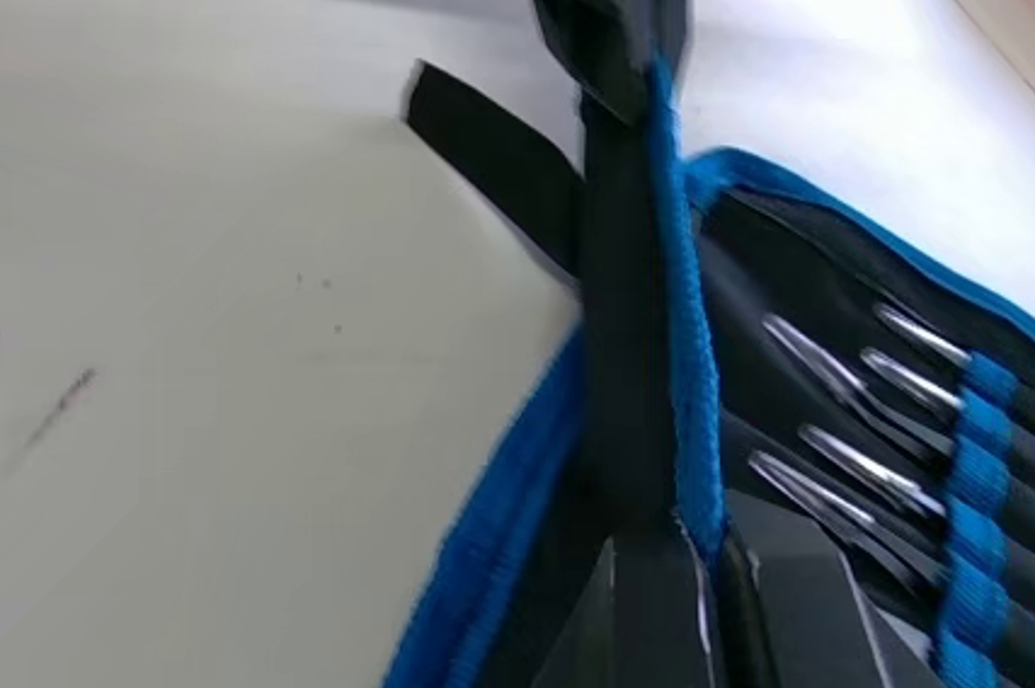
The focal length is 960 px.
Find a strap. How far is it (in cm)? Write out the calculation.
Location: (498, 153)
Edges: (475, 191), (533, 129)
Span in the image = sqrt((533 - 475)^2 + (191 - 129)^2) = 85 px
Actual span ≈ 1.9 cm
Depth = focal length * actual span / span in the image = 960 * 1.9 / 85 = 21.5 cm
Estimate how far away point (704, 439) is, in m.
0.103
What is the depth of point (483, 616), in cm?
13.5
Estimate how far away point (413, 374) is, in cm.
16.2
